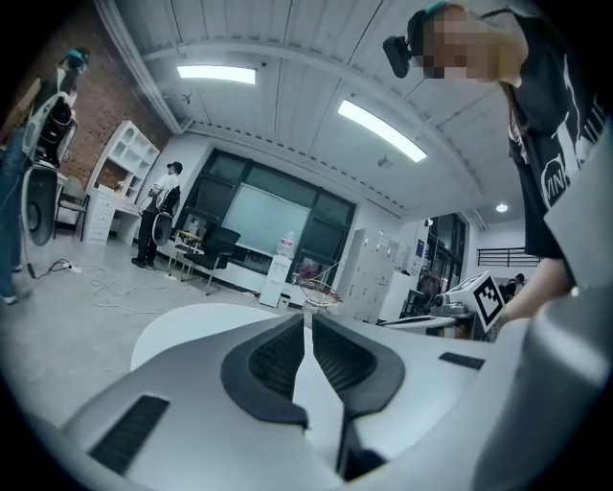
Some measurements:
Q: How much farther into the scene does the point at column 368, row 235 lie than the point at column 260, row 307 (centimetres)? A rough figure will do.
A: 47
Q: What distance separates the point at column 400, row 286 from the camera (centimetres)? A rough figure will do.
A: 254
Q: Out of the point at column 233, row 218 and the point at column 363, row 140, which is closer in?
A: point at column 363, row 140
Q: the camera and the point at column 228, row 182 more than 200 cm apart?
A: Yes
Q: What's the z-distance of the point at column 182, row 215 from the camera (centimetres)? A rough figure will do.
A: 242
